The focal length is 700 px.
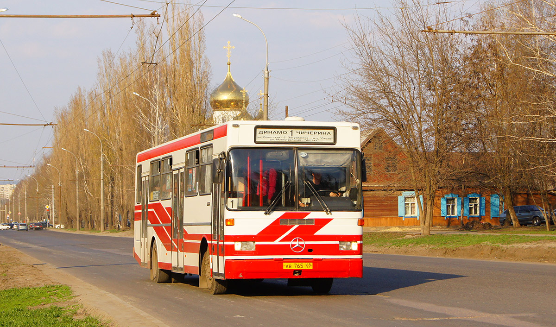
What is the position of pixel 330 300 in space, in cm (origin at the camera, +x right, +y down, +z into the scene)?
(88, 231, 1172)

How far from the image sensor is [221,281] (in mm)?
12875

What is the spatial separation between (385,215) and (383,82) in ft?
88.0

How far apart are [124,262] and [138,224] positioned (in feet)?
22.8

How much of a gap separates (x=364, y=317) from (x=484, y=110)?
30145 millimetres

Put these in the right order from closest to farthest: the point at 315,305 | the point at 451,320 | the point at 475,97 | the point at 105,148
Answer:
1. the point at 451,320
2. the point at 315,305
3. the point at 475,97
4. the point at 105,148

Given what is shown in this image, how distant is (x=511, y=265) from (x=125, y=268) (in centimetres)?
1160

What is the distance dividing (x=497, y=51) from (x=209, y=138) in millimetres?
28904

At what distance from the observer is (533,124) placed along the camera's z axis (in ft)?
114

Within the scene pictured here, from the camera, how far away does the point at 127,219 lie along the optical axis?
73.9m

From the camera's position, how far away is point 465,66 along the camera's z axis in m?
33.8

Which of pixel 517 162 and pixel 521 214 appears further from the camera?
pixel 521 214

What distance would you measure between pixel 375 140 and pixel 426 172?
10.3ft

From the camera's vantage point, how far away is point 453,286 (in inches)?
536

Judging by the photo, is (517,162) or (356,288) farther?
(517,162)

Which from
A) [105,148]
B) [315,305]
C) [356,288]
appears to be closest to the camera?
[315,305]

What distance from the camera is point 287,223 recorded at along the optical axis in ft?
38.8

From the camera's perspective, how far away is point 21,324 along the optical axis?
909 cm

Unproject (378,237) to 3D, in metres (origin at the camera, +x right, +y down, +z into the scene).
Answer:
(5.21, 3.84, 36.16)

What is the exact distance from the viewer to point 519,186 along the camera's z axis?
44750mm

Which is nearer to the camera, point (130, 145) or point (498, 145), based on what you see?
point (498, 145)

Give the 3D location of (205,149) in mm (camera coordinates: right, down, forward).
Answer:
(-1398, -262, 13336)

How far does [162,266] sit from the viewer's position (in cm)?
1602
